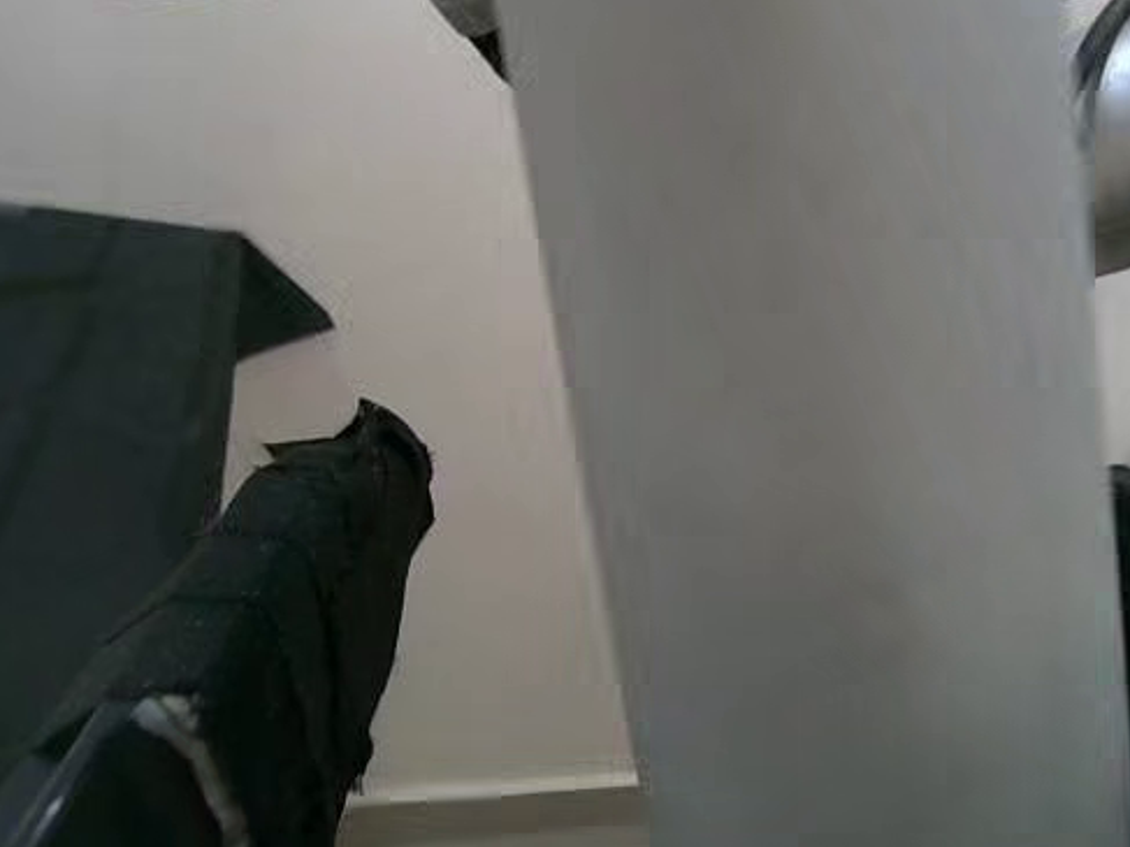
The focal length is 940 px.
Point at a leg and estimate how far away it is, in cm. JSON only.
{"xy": [813, 353], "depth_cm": 6.0}
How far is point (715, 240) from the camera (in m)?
0.06
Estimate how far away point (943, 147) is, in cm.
6.0
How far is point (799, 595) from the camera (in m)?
0.06
